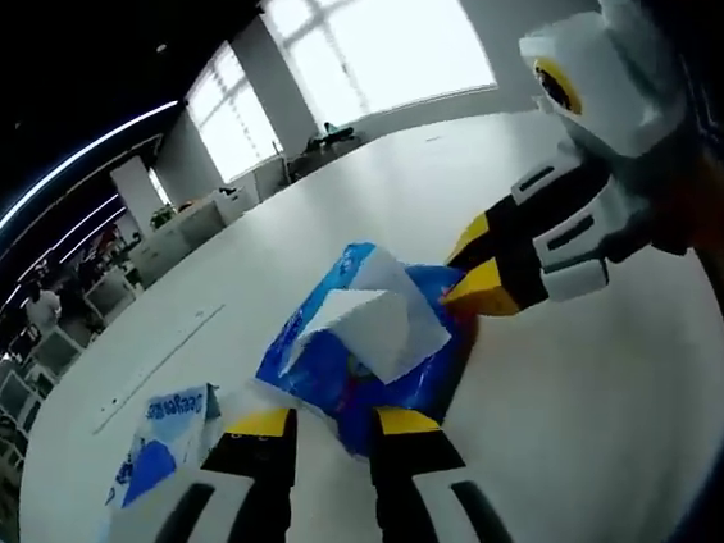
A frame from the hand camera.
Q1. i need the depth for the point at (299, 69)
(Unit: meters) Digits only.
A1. 1.953

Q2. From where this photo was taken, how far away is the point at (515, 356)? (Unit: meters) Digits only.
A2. 0.145

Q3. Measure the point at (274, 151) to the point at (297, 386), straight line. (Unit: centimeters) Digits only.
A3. 309.6

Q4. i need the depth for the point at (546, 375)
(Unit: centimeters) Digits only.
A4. 12.4

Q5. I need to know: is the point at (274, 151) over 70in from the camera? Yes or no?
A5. yes

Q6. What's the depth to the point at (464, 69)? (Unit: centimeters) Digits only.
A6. 134.2

